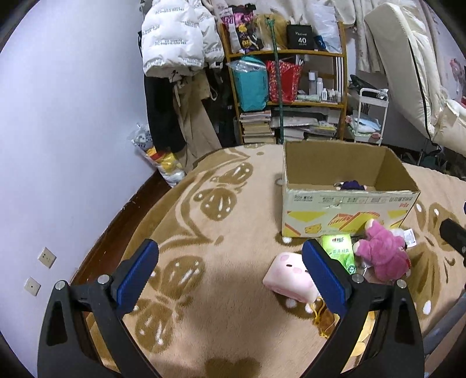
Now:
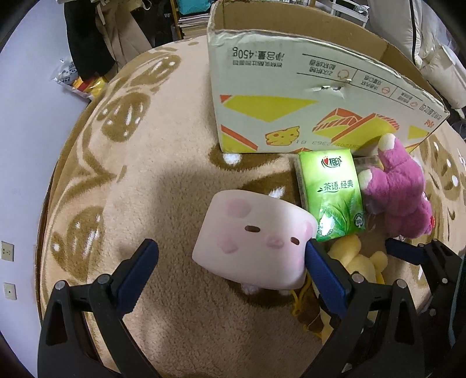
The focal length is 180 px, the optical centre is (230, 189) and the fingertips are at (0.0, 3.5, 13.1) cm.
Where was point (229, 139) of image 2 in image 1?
[287, 230]
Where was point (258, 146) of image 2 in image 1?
[301, 234]
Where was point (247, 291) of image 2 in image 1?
[288, 305]
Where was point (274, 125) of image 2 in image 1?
[309, 223]
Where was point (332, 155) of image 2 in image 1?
[338, 237]
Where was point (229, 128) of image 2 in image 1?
[288, 224]
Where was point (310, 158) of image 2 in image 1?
[326, 239]
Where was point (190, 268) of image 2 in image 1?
[259, 292]
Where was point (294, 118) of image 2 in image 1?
[318, 220]
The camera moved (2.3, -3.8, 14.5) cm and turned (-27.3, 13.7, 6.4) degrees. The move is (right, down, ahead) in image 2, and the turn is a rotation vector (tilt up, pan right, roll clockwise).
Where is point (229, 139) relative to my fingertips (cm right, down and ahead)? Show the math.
In image 1: (287, 230)
Lens distortion: too large to triangulate
Depth by eye ≈ 14.0 cm
Right of the camera = (x − centre x) × depth / focal length = (229 − 230) × 14.0 / 180 = -0.1 cm
Down from the camera = (y − centre y) × depth / focal length = (139 − 189) × 14.0 / 180 = -3.9 cm
From the fingertips = (right, down, depth) − fingertips = (-0.1, -3.9, 14.0) − (0.0, 3.5, 13.1) = (-0.1, -7.4, 0.9) cm
Is that point where the fingertips would close? no
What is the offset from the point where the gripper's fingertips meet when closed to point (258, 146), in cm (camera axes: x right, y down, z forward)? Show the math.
In image 1: (301, 234)
Lens distortion: small
Corrected for the turn = (301, 234) rotated by (27.3, -13.7, -6.4) degrees = (254, 141)
Disparity in y = 141 − 146 = -5 px, too small to triangulate
Depth by eye ≈ 15.0 cm
Right of the camera = (x − centre x) × depth / focal length = (258 − 230) × 15.0 / 180 = 2.3 cm
Down from the camera = (y − centre y) × depth / focal length = (146 − 189) × 15.0 / 180 = -3.6 cm
From the fingertips = (right, down, depth) − fingertips = (2.3, -3.6, 15.0) − (0.0, 3.5, 13.1) = (2.3, -7.1, 1.9) cm
Is that point where the fingertips would close? no
